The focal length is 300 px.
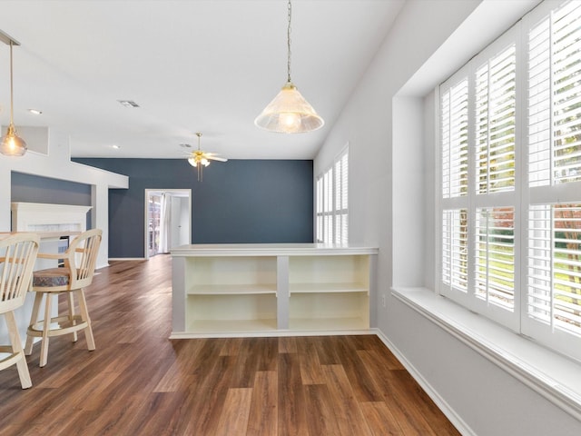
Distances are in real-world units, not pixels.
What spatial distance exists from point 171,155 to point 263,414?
728cm

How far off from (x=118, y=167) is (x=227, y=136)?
4041mm

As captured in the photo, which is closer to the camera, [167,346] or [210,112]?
[167,346]

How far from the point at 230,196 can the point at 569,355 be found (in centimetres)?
765

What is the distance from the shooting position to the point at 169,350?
2.67 meters

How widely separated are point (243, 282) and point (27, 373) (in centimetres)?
180

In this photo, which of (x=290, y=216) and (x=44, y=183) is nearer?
(x=44, y=183)

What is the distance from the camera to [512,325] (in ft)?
5.12

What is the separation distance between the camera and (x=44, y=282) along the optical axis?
2406 millimetres

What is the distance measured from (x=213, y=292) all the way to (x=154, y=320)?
107 centimetres

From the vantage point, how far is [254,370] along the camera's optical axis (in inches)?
91.2

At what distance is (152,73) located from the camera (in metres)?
3.35

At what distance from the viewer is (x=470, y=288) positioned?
1.90m

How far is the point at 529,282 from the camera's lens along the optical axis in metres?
1.45

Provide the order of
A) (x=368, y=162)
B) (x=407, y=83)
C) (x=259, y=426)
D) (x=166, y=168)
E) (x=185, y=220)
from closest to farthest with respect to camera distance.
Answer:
(x=259, y=426) < (x=407, y=83) < (x=368, y=162) < (x=166, y=168) < (x=185, y=220)

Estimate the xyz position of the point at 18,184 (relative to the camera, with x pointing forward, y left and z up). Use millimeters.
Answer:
(5004, 4538, 553)

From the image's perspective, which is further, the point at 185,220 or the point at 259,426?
the point at 185,220

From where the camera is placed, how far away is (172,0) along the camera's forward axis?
2225mm

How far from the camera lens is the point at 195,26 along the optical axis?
8.32 feet

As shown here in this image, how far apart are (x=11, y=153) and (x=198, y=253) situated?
7.51ft

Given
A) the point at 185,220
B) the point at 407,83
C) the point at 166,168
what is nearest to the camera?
the point at 407,83

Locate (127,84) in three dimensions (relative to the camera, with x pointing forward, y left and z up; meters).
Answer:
(3.64, 1.98, 1.62)

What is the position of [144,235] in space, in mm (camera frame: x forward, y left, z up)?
(8172, 3972, -483)
